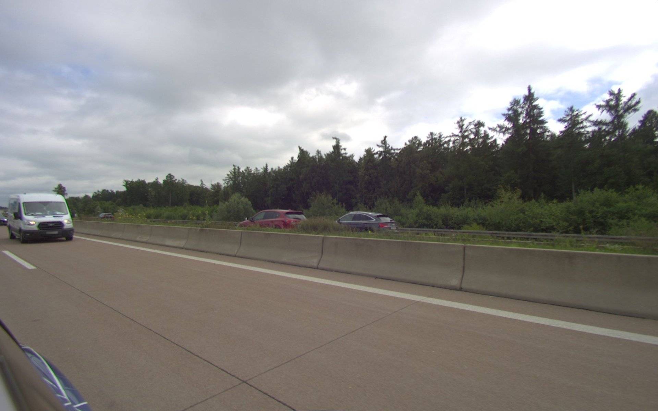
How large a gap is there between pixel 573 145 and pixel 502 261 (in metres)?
79.1

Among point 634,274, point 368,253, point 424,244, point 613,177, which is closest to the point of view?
point 634,274

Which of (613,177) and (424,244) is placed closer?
(424,244)

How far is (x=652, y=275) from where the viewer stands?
4599 mm

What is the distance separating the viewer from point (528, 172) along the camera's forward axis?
75.2m

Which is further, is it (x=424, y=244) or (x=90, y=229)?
(x=90, y=229)

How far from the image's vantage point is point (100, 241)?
16.8 m

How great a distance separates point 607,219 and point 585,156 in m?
36.1

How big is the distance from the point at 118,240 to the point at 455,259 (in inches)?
688

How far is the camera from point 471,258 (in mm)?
6171

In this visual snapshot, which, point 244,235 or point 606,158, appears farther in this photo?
point 606,158

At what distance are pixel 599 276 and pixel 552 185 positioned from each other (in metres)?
84.5

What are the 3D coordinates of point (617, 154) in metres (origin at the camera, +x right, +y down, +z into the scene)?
(53.12, -8.73, 61.96)

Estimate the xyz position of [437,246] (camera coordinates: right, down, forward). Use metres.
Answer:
(2.19, 0.80, 6.59)

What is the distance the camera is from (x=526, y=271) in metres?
5.58

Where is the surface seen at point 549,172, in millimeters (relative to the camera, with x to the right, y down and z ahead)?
(48984, -6682, 74254)

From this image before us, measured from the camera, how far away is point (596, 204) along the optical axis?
1464 inches

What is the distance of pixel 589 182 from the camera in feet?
215

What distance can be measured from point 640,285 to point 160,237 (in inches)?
600

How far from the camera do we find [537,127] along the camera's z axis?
77105 mm

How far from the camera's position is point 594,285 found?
4.96m

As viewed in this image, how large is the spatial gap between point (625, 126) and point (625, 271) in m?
79.2

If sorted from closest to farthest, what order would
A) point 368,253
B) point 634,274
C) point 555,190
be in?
1. point 634,274
2. point 368,253
3. point 555,190
